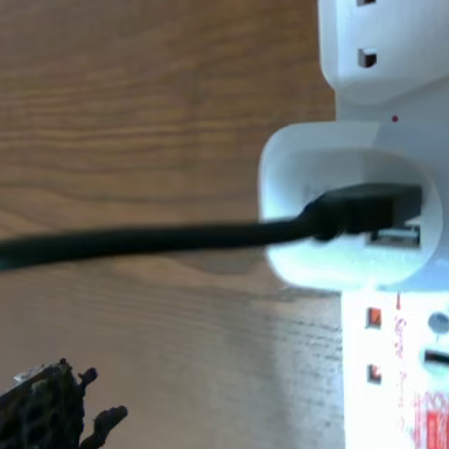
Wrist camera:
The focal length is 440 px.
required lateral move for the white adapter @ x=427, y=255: Right
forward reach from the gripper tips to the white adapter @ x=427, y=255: 3.0 centimetres
